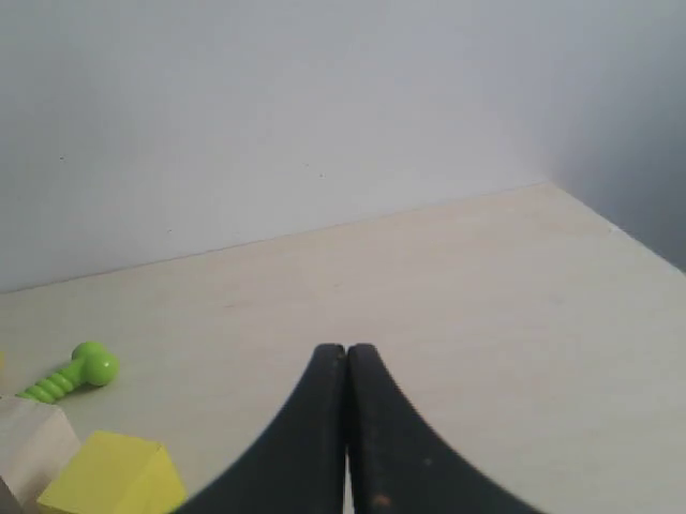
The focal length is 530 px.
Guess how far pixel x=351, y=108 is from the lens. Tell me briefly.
It's roughly 26.4 inches from the lens.
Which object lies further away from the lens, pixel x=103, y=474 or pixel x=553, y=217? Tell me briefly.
Pixel x=553, y=217, it's more distant.
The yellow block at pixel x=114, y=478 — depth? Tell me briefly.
About 14.1 inches.
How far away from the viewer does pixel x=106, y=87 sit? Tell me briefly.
24.1 inches from the camera.
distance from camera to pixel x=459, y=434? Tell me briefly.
Estimated at 16.7 inches.
